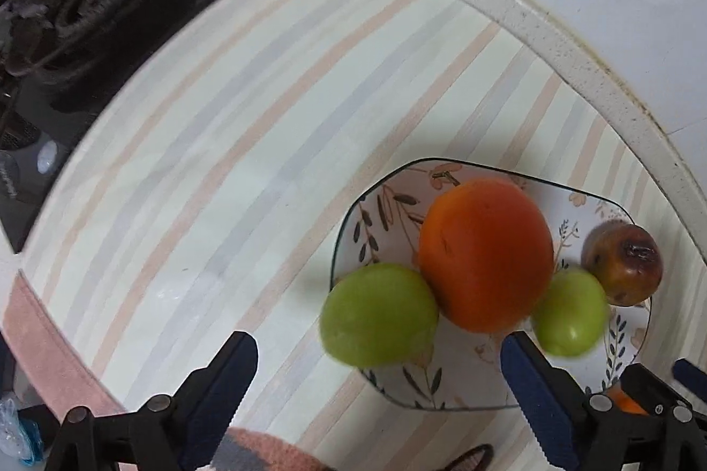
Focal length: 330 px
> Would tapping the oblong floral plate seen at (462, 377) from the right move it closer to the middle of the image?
yes
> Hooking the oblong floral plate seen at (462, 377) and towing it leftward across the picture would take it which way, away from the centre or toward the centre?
toward the centre
